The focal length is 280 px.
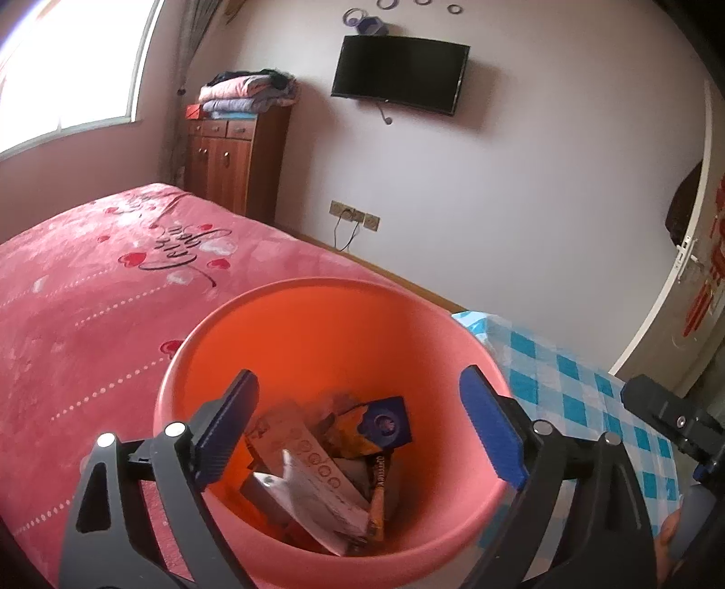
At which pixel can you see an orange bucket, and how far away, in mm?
(316, 290), 233 mm

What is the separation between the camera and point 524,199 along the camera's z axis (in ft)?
3.78

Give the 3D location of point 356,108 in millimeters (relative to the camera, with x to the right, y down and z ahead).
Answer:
(-9, -1100, 1359)

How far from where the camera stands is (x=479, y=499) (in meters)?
0.11

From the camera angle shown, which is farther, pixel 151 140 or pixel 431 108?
pixel 151 140

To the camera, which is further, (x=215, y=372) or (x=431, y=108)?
(x=431, y=108)

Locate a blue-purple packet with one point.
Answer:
[385, 423]

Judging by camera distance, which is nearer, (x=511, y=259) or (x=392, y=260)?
(x=511, y=259)

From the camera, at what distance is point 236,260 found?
646 mm

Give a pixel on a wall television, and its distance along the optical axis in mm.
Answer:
(399,73), 1084 mm

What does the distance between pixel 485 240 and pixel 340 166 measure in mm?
958

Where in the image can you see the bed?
(91, 295)

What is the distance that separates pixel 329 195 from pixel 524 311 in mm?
1380

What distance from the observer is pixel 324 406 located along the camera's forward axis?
0.26 metres

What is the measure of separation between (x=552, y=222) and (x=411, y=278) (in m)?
0.89

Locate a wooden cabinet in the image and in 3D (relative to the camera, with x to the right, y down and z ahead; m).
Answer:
[231, 167], at (-0.861, -0.874, 1.601)

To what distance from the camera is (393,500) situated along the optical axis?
0.611ft

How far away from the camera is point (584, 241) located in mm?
1054

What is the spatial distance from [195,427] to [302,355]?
0.570 ft

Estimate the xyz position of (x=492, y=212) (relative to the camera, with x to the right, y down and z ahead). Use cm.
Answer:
(68.8, -43.0, 126.8)

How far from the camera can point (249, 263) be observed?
2.125 feet

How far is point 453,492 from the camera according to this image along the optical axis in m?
0.14
